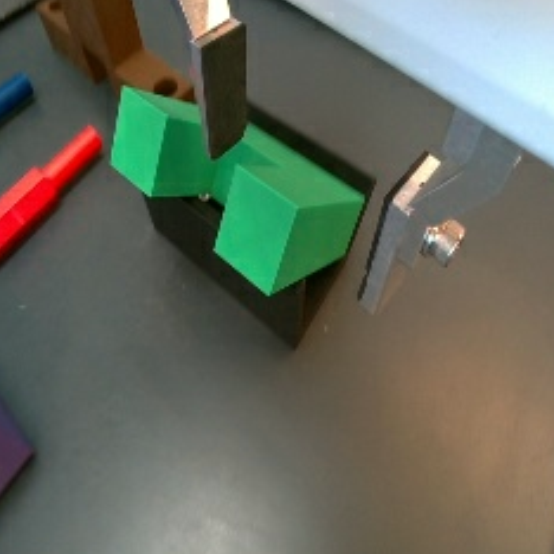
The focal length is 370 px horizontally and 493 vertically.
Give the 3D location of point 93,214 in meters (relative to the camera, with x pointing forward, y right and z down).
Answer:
(0.264, -0.132, -0.034)

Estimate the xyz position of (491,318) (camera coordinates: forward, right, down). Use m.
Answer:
(0.227, 0.131, 0.019)

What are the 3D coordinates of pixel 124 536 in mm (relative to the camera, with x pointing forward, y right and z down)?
(177, -74, 94)

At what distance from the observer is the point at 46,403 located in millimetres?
204

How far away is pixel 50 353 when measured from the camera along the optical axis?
0.713 ft

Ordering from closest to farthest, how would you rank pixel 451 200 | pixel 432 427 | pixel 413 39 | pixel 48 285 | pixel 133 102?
pixel 413 39 → pixel 451 200 → pixel 133 102 → pixel 432 427 → pixel 48 285

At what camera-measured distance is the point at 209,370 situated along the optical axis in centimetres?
21.3

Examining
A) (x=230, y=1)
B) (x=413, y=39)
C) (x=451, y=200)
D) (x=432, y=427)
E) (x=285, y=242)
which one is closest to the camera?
(x=413, y=39)

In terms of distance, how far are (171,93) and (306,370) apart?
19.5 centimetres

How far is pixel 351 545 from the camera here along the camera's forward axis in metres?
0.175

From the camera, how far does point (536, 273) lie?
0.791 ft

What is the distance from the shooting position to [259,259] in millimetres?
152

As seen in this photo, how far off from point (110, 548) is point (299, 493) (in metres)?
0.093

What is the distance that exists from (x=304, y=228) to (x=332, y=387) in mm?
85

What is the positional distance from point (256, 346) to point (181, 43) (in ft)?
0.836

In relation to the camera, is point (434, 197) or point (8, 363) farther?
point (8, 363)

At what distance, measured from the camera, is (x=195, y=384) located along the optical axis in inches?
8.25

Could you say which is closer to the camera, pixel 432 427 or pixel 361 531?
pixel 361 531

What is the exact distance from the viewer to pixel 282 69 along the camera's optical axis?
0.335 m

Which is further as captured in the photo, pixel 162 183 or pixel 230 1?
pixel 230 1

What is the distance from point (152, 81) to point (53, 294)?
13.8 cm

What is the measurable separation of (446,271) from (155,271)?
0.190 meters

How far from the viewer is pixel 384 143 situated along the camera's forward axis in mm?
294
